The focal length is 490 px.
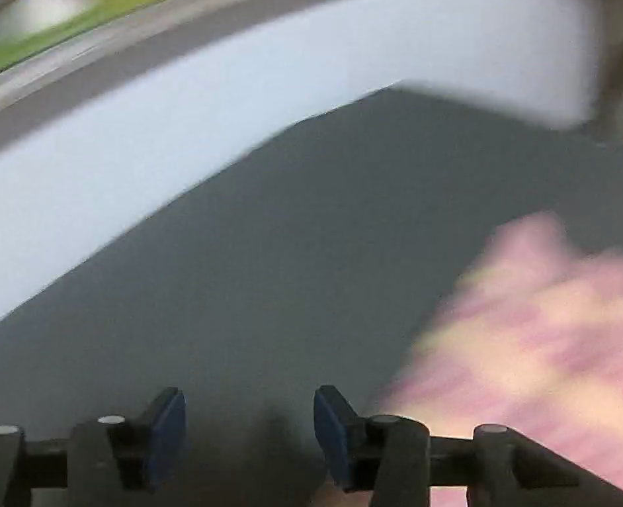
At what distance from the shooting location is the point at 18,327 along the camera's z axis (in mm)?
295

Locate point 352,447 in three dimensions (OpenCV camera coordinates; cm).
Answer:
(0.9, 3.8, 9.1)

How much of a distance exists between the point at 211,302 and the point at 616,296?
24.7cm

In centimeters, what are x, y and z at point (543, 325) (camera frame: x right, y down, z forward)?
(12.7, 3.7, 24.4)

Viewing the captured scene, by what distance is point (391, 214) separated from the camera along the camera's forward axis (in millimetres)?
335

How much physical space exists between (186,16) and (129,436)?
1.071 feet

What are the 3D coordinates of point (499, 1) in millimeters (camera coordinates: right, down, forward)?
(339, -438, 735)

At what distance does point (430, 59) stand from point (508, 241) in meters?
0.413

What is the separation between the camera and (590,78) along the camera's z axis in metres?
1.253

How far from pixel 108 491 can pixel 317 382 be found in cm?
18.4

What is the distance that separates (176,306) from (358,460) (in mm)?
225

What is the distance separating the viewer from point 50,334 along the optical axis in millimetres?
287

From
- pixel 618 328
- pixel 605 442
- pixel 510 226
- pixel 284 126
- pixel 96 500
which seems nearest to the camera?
pixel 96 500

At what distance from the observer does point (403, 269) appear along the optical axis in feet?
0.962

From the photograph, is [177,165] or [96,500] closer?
[96,500]

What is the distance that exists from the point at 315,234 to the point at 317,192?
51 millimetres

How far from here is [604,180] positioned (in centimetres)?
33.8

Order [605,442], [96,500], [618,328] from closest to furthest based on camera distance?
[96,500] < [605,442] < [618,328]

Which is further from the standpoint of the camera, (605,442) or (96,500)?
(605,442)

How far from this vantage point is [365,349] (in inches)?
9.93

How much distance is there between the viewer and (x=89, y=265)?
1.109 feet

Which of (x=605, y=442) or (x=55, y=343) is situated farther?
(x=55, y=343)

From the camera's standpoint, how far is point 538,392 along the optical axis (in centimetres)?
21.5
